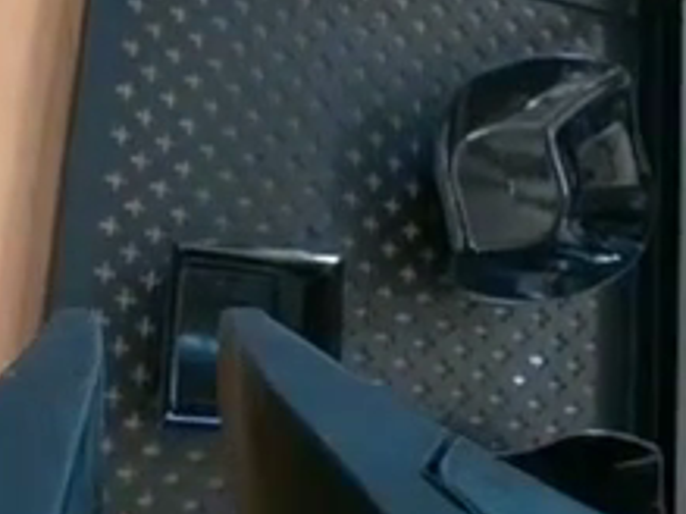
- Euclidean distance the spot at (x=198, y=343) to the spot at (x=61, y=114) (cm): 9.0
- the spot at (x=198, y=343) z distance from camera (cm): 34.1
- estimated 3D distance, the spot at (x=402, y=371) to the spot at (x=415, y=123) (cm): 9.2
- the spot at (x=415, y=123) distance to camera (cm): 39.7
